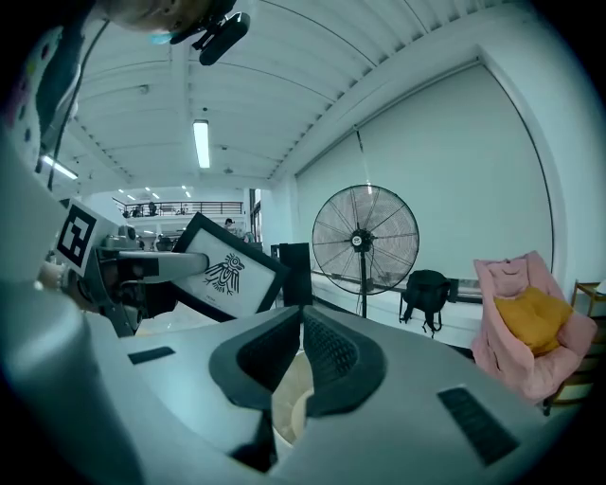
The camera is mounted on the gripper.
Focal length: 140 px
Depth estimate for the standing fan near (363, 242), please. (in centimetres) Answer: ~98 cm
how far away is the standing fan near (363, 242) from the spot at (283, 229)
(in centimetres) Answer: ~254 cm
Along the viewing direction, how far away is the spot at (399, 155)? (in centimetres) Answer: ~125 cm
how far away is the spot at (283, 229) from the camera in this shot
(in centimetres) Answer: ~335 cm
Depth of the spot at (207, 207) from the viewer? (in centimetres) Answer: ~444 cm
How far into the scene is the spot at (420, 183), counting from the camera? (in centimetres) Answer: ~111 cm
The spot at (277, 256) vs the spot at (320, 143): is the first one farther from the camera? True or false? Answer: false
Checking: how far is the spot at (354, 256) from my camera right now? (in centimetres) Answer: ~106 cm
